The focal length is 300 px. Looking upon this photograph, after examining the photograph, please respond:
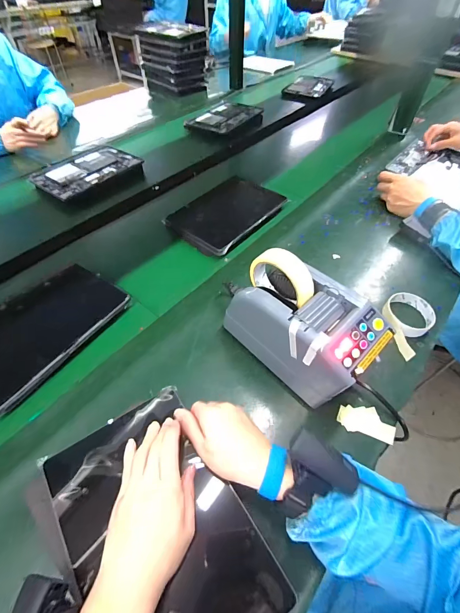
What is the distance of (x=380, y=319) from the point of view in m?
0.387

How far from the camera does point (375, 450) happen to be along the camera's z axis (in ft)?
1.343

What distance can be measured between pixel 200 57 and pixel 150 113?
1.234 feet

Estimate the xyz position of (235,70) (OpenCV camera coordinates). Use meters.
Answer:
(0.021, -0.954, 1.228)

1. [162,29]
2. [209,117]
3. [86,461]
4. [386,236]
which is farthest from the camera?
[162,29]

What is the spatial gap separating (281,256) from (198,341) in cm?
19.1

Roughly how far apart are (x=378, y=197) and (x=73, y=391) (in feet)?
2.690

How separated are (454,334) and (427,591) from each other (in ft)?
2.354

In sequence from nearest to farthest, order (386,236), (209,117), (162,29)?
1. (386,236)
2. (209,117)
3. (162,29)

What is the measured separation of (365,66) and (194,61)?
3.451ft

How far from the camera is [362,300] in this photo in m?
0.396

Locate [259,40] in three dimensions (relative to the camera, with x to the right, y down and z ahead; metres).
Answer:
(0.181, -1.614, 1.839)

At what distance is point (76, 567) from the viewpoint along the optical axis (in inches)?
11.60

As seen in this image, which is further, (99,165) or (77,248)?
(99,165)

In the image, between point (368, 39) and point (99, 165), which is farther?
point (368, 39)

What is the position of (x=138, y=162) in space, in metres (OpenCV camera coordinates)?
(-0.254, -0.400, 0.845)

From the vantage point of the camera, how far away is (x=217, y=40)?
174.6cm

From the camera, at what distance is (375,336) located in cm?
37.5

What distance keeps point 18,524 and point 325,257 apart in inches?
25.39

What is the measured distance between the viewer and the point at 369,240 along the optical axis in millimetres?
693

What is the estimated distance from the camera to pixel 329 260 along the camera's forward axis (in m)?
0.650

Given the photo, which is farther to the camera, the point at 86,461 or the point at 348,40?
the point at 348,40

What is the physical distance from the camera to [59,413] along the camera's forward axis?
41.6 centimetres
